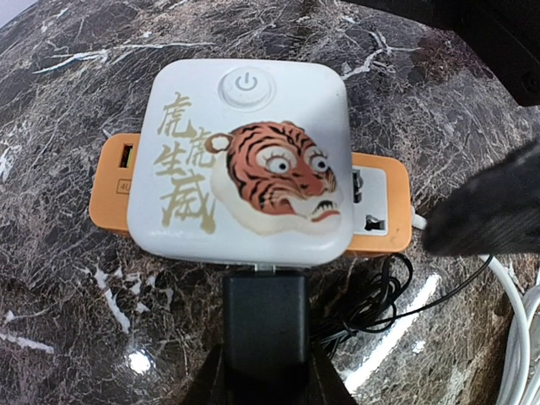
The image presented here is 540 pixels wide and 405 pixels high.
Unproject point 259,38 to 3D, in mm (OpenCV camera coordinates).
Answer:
(-3, -132, 207)

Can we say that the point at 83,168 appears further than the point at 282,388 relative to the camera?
Yes

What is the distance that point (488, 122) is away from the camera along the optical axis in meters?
0.202

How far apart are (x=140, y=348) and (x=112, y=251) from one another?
56 mm

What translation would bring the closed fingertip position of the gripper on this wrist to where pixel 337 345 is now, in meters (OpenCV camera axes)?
(0.037, 0.021, 0.045)

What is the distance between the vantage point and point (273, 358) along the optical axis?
77mm

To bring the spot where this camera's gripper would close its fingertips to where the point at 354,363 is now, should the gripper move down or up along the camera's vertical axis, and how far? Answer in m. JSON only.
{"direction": "down", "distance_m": 0.033}

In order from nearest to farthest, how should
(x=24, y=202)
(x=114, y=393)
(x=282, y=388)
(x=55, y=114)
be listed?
1. (x=282, y=388)
2. (x=114, y=393)
3. (x=24, y=202)
4. (x=55, y=114)

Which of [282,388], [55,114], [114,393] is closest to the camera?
[282,388]

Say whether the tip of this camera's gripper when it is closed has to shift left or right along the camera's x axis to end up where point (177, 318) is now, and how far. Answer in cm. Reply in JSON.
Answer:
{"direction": "left", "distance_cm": 4.7}

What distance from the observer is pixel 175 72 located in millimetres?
75

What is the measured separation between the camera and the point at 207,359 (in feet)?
0.255

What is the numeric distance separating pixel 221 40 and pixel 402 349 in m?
0.250

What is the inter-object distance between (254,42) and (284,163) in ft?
0.592

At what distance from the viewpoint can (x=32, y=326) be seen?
0.126 meters

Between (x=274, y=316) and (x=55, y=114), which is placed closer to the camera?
(x=274, y=316)

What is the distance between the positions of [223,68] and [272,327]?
75 mm

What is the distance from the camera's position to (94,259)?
5.67 inches

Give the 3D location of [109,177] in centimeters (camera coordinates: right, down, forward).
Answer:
(-6.8, -1.2, 11.7)

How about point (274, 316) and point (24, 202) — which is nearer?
point (274, 316)

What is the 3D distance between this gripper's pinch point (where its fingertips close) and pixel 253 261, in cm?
4.8

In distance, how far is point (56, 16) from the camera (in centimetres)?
21.5

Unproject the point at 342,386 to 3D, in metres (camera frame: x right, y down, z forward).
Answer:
(0.021, 0.048, 0.064)

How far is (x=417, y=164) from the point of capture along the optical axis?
7.04 inches

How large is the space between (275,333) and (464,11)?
0.459 feet

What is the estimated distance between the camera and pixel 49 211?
0.150 meters

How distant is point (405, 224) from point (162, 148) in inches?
4.15
